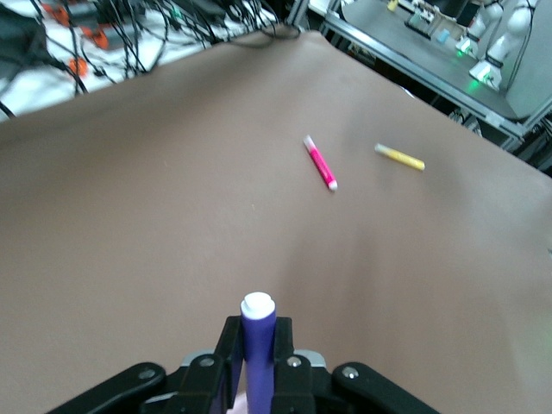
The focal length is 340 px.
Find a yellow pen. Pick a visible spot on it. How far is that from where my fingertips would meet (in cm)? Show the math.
Where the fingertips would meet: at (257, 337), depth ≈ 16.4 cm
Yellow pen: at (393, 154), depth ≈ 68.8 cm
Ahead = object depth − fingertip depth = 68.8 − 16.4 = 52.4 cm
Right of the fingertips ≈ 24.8 cm
Down from the fingertips ≈ -17.8 cm
Straight-line distance = √(ahead² + right² + down²) = √(52.4² + 24.8² + (-17.8)²) = 60.6 cm
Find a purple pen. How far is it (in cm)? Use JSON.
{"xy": [257, 305], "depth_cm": 14.8}
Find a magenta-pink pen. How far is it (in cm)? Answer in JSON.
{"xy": [315, 154], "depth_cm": 57.9}
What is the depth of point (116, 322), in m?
0.290
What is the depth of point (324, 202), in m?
0.520
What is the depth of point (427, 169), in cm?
72.5
